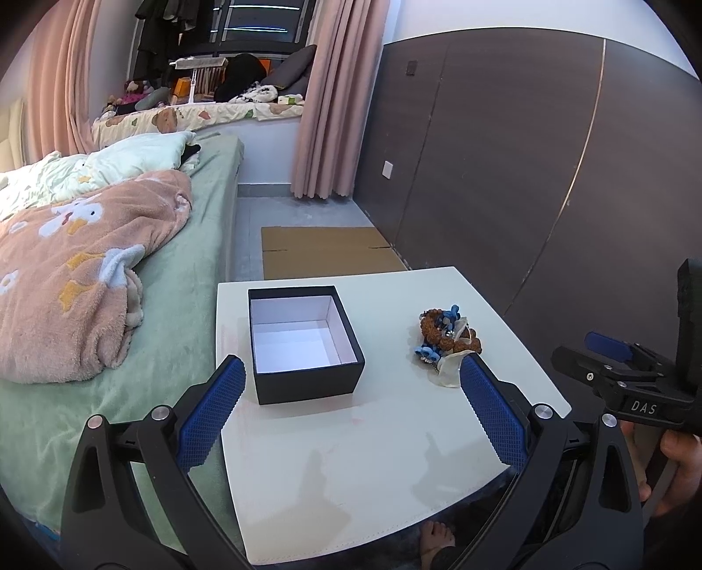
[request] I want to know how far the bed at pixel (179, 300) is from the camera. Report lengths in mm. Roughly is fine.
[reply] Maybe 336 millimetres.
[request] Which is the more distant of the white table at pixel (351, 461) and the dark wall panel at pixel (505, 176)?
[reply] That would be the dark wall panel.
[request] closer to camera: the spot at pixel (275, 455) or the open black box at pixel (303, 338)?
[reply] That would be the spot at pixel (275, 455).
[request] Which is farther out, the spot at pixel (495, 130) or the spot at pixel (498, 320)?
[reply] The spot at pixel (495, 130) is further.
[request] Tell me which of the spot at pixel (455, 206) and the spot at pixel (366, 356) is more distant from the lens.
[reply] My answer is the spot at pixel (455, 206).
